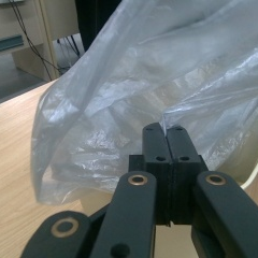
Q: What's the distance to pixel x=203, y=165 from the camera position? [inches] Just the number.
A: 3.3
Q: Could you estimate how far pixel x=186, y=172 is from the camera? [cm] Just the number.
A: 7.9
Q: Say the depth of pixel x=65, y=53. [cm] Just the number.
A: 210.8
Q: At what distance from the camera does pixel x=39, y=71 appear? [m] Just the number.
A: 1.768
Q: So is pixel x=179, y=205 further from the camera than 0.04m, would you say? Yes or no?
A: Yes.
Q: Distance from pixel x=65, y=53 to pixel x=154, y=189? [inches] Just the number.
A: 87.9
